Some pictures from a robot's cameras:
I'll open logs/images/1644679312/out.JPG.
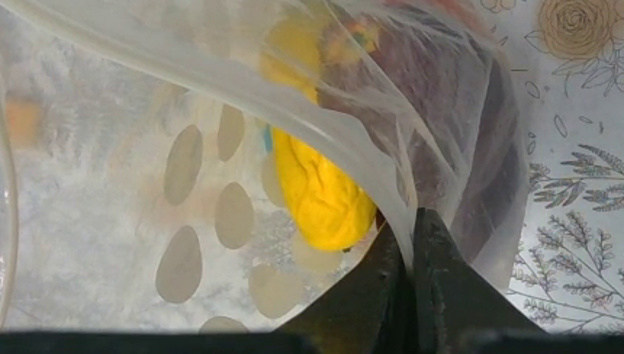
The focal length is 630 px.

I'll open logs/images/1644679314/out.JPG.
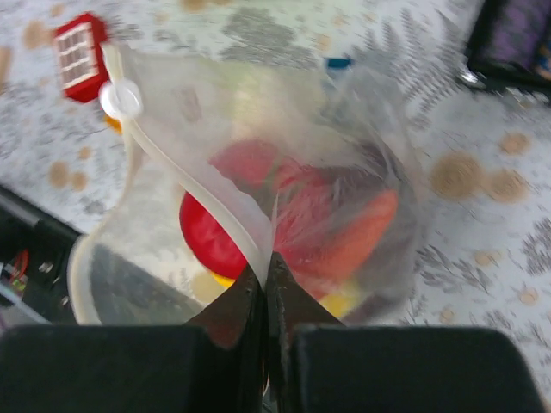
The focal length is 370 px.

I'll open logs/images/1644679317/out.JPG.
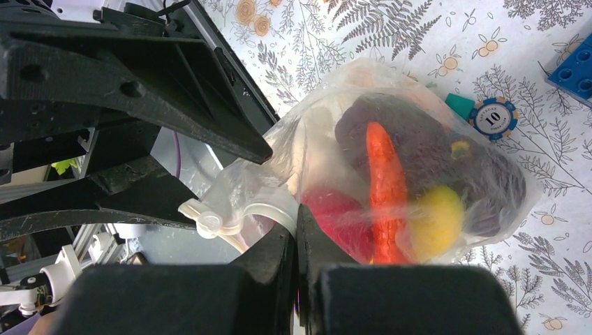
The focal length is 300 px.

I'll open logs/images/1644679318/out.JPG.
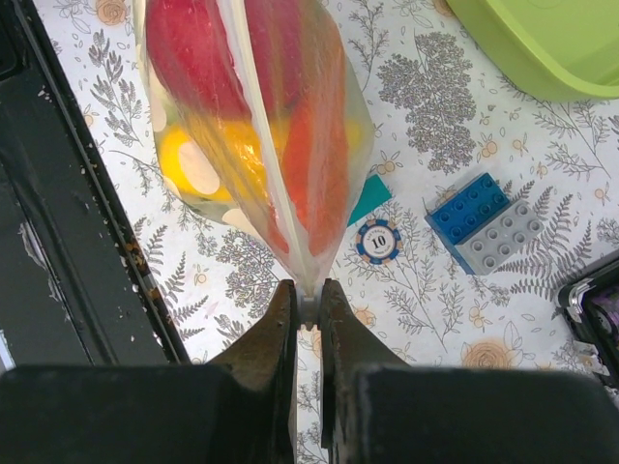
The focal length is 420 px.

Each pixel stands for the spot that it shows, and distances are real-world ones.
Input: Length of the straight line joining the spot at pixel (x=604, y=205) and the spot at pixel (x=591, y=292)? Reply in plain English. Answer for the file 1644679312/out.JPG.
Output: Somewhere around 49 millimeters.
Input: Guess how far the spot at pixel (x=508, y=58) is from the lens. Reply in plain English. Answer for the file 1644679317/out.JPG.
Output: Approximately 276 millimeters.
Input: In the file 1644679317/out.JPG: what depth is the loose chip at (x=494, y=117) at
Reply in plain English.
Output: Maybe 285 millimeters.
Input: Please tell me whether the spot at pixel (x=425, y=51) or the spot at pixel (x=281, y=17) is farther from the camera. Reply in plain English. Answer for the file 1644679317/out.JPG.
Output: Farther: the spot at pixel (x=281, y=17)
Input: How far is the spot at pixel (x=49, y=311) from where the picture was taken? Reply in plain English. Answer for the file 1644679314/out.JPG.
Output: Roughly 509 millimeters.
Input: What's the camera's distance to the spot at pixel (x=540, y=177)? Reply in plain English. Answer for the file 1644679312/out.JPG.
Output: 330 millimeters, roughly.
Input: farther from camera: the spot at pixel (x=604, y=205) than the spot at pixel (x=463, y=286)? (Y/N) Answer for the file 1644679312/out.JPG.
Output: Y
